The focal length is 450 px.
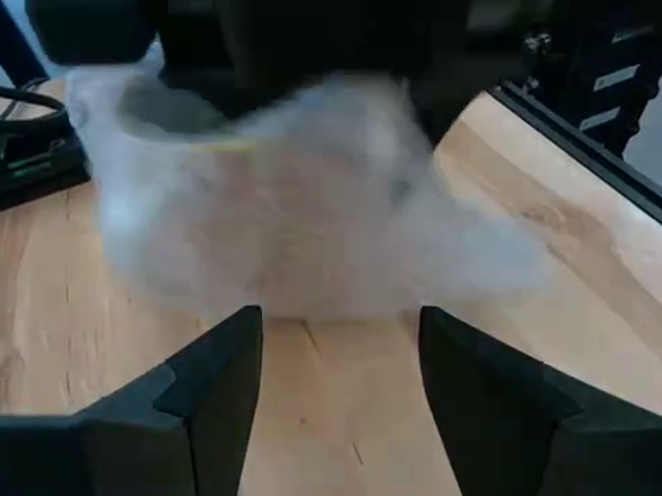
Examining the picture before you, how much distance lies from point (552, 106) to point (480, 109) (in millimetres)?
155

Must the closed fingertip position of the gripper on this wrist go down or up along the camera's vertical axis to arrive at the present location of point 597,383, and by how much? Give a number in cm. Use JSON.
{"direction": "down", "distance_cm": 3.5}

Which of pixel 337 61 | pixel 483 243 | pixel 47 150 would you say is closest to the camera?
pixel 337 61

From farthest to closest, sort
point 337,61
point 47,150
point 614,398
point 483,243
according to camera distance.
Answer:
point 47,150 > point 483,243 > point 337,61 > point 614,398

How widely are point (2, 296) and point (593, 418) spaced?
285 mm

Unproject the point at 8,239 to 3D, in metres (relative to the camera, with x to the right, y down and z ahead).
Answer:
(-0.204, -0.006, 0.269)

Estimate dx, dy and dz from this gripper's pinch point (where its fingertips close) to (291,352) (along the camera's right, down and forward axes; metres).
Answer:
(-0.022, 0.028, 0.098)

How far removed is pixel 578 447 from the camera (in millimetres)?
56

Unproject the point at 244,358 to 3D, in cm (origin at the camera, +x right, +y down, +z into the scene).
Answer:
(-1.6, 2.1, 8.2)

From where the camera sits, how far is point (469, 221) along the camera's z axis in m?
0.243

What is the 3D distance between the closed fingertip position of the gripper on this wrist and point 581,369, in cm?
13.1

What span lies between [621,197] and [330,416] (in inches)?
7.41

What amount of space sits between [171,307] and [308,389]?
3.40 inches

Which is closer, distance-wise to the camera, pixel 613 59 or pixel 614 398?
pixel 614 398

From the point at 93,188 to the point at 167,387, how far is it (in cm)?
27.5

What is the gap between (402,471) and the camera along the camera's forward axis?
0.559 ft

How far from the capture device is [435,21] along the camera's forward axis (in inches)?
3.55

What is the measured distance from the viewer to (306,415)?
188mm

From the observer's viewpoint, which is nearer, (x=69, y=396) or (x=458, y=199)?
(x=69, y=396)

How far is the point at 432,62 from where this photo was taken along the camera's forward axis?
0.098 metres

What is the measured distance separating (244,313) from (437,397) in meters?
0.045

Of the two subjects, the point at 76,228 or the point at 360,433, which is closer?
the point at 360,433

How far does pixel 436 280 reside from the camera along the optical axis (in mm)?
213

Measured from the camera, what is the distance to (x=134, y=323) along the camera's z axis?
22.5 cm

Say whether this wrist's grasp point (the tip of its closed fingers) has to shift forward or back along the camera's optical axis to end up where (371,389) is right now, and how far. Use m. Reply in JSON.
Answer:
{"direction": "forward", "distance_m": 0.083}

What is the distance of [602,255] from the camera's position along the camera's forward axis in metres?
0.222

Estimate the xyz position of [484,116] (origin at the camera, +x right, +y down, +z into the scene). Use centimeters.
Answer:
(10.1, -8.7, 30.1)
